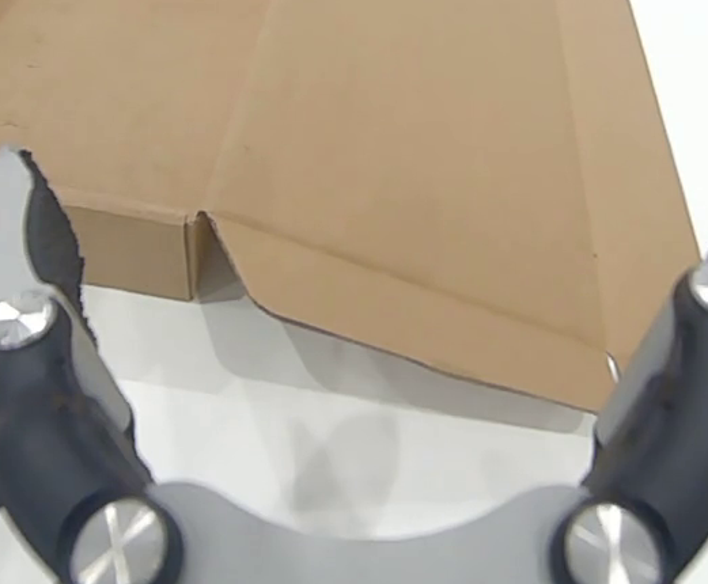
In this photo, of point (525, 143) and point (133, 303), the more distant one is point (525, 143).
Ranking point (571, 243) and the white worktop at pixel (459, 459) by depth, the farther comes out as point (571, 243).
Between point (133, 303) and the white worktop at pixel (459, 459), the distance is 0.158 m.
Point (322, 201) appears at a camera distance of 0.282 m.
